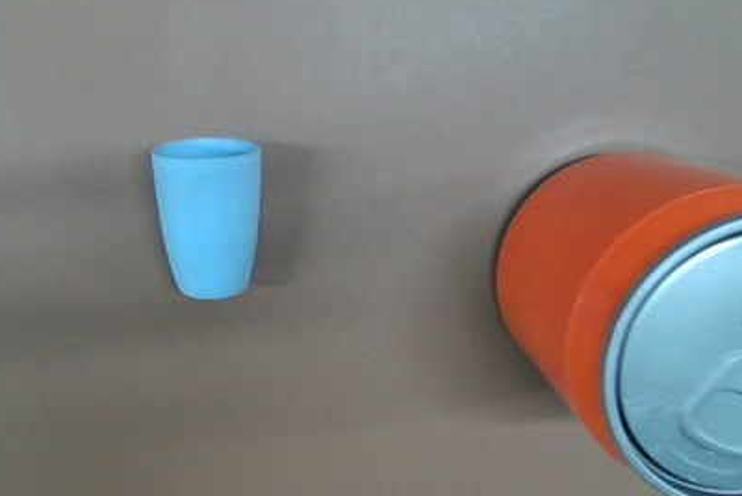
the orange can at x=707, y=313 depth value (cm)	36
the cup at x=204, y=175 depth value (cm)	48
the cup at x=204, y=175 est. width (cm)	7
